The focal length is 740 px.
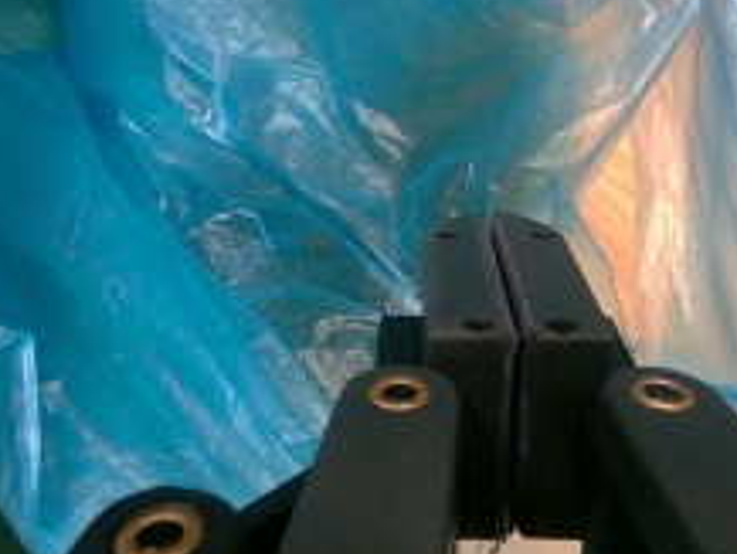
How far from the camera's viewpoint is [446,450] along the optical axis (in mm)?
63

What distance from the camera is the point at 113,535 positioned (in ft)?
0.19

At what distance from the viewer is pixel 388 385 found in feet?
0.24

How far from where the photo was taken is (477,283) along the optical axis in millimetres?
89

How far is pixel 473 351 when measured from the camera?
0.251ft

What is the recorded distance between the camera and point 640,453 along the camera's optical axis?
0.06m

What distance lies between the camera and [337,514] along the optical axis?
56mm

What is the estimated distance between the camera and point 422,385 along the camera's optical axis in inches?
2.84

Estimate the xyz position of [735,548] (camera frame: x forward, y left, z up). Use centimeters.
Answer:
(5.1, -2.6, -1.9)

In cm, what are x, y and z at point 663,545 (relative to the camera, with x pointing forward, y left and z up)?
(5.5, -2.2, -2.0)

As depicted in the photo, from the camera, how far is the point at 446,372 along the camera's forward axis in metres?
0.08

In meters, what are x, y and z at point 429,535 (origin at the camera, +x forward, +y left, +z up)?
(0.054, -0.004, -0.019)
